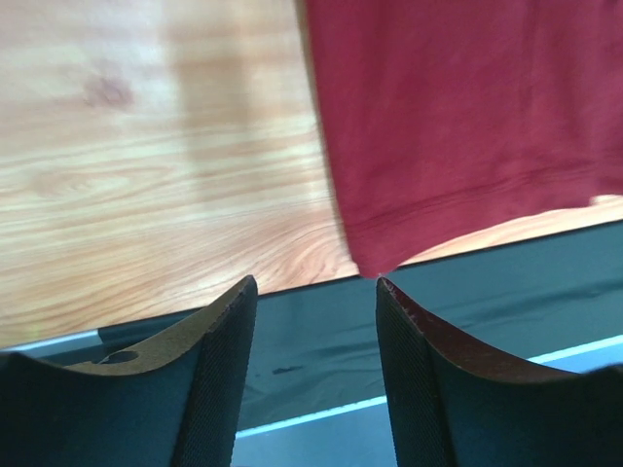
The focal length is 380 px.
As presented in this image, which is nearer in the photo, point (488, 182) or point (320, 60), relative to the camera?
point (320, 60)

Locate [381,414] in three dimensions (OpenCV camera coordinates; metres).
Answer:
(0.050, 0.141, 0.297)

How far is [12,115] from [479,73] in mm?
188

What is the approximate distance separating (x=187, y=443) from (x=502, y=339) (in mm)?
261

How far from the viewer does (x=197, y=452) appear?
77mm

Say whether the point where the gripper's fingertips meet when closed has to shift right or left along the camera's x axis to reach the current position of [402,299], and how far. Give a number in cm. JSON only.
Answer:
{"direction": "right", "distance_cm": 2.7}

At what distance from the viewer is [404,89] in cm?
16.2

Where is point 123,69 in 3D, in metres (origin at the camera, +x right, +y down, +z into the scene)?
(-0.072, -0.062, 0.139)

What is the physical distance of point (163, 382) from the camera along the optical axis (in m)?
0.059

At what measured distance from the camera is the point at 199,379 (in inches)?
3.04

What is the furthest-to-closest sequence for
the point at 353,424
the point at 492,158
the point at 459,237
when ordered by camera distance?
the point at 353,424, the point at 459,237, the point at 492,158

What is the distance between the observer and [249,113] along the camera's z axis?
0.515 feet

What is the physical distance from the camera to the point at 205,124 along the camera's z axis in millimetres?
156

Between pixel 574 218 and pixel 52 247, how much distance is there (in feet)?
0.933

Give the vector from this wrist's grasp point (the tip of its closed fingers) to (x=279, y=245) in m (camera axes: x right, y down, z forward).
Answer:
(-0.019, -0.016, 0.048)

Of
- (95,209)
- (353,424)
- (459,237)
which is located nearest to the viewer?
(95,209)

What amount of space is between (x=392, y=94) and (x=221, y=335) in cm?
12.2

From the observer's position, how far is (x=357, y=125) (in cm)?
16.5

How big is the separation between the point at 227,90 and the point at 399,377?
122mm

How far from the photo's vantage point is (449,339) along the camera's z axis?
8.8 cm

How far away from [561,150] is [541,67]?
43 mm

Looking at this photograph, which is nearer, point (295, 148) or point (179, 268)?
point (295, 148)

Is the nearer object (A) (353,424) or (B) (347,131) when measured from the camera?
(B) (347,131)

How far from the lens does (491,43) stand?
0.160m

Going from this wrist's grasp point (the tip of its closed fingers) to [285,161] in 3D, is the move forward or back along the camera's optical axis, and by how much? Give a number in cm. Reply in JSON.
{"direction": "forward", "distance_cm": 2.3}

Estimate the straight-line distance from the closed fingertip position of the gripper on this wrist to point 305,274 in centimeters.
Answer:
6.2

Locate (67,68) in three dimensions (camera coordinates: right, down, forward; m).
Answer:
(-0.090, -0.061, 0.135)
